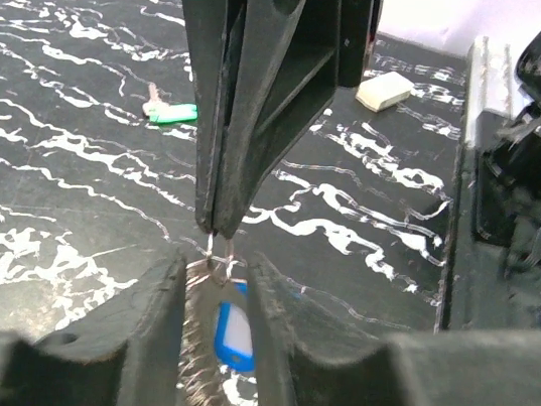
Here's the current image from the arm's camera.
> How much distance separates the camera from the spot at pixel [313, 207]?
14.0 inches
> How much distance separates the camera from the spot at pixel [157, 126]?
15.0 inches
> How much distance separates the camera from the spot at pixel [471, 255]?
14.1 inches
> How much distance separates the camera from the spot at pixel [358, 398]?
1.7 inches
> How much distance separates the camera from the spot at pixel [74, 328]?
3.1 inches
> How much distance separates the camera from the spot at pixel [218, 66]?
5.4 inches
